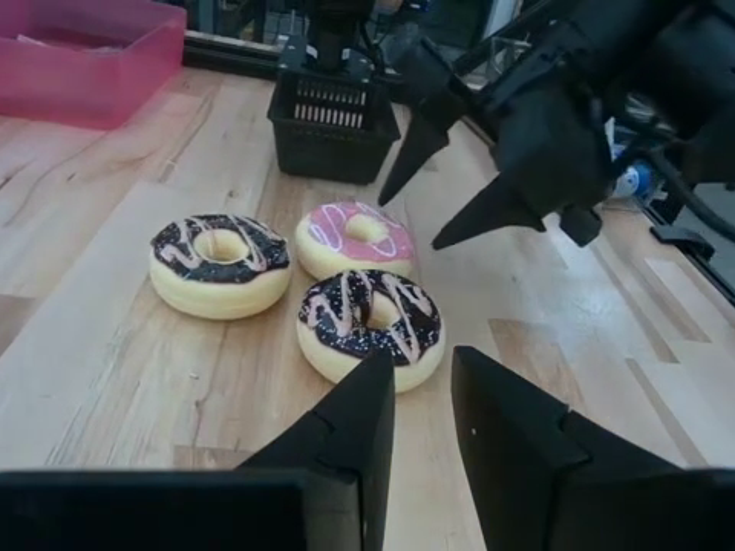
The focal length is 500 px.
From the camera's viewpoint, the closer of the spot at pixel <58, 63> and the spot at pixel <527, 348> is the spot at pixel <527, 348>.
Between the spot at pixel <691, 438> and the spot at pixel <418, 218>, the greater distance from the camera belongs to the spot at pixel <418, 218>.
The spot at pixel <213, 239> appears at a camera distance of 0.303 m.
